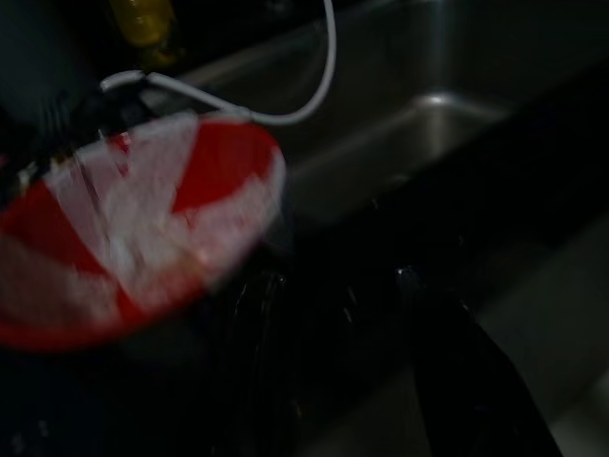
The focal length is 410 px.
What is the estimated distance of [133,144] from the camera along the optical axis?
0.789 ft

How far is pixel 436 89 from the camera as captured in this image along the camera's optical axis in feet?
2.29

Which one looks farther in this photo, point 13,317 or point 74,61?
point 74,61

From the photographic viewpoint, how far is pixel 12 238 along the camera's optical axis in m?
0.20

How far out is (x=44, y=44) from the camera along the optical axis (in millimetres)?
421

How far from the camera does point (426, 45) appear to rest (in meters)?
0.65

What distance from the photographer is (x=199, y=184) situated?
0.23 metres

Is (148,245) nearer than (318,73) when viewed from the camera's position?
Yes

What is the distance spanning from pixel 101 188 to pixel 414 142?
1.791 feet

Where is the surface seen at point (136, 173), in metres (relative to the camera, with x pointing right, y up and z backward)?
(-0.098, 0.032, -0.239)

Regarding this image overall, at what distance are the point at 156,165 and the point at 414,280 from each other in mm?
187

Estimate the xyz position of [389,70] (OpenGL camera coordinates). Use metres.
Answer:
(0.137, 0.255, -0.663)

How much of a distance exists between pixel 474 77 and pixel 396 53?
5.09 inches

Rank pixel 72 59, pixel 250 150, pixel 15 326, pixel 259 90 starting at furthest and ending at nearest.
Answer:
pixel 259 90 → pixel 72 59 → pixel 250 150 → pixel 15 326

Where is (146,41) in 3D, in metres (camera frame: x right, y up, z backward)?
(-0.201, 0.239, -0.518)

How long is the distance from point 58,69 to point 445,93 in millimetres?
569

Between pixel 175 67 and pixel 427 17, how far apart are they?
0.39m

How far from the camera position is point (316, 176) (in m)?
0.64

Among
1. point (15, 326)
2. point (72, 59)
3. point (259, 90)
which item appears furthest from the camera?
point (259, 90)

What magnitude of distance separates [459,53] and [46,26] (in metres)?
0.56

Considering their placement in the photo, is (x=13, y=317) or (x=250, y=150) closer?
(x=13, y=317)

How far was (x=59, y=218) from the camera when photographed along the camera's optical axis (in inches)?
8.44

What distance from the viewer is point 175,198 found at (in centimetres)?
22.8
